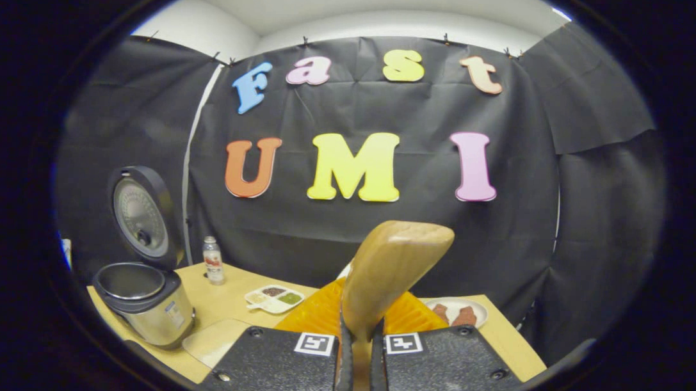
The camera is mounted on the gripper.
So how far away from us is the small bottle located at x=212, y=260 in this picture?
1: 55cm
2: 34cm
Answer:
1
So how far away from us is the spot at x=313, y=62 in this picture?
1: 46cm
2: 86cm
3: 25cm
Answer:
2
So how far away from us is the spot at x=258, y=75 in this picture?
1: 91cm
2: 39cm
3: 60cm
4: 138cm
Answer:
1
So how far away from us is the spot at x=442, y=176 in this picture?
1: 33cm
2: 70cm
Answer:
2
